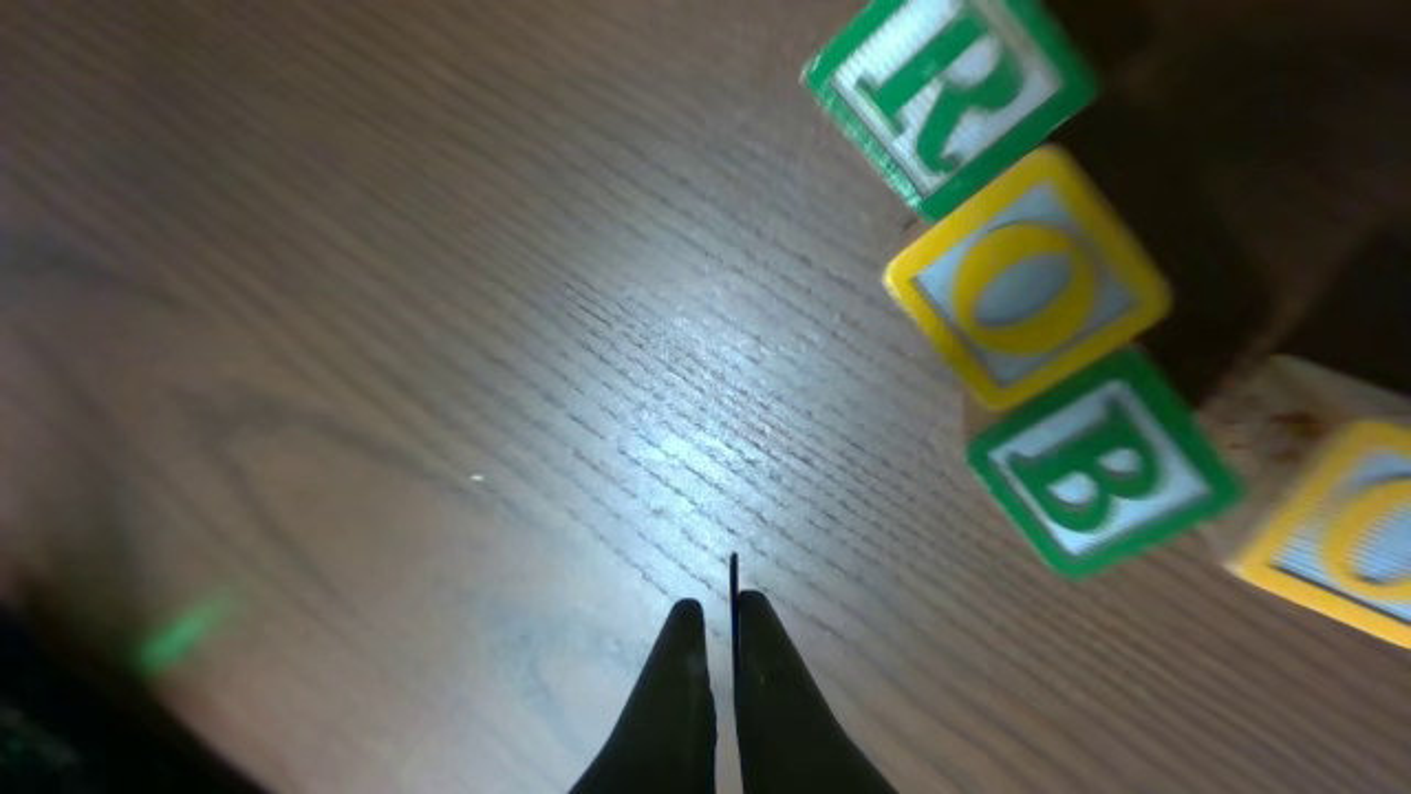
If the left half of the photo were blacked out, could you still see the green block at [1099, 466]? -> yes
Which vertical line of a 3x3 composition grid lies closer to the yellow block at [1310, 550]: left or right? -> right
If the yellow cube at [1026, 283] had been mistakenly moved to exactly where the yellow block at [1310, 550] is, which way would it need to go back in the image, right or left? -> left
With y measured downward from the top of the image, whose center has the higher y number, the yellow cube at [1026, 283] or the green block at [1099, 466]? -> the green block
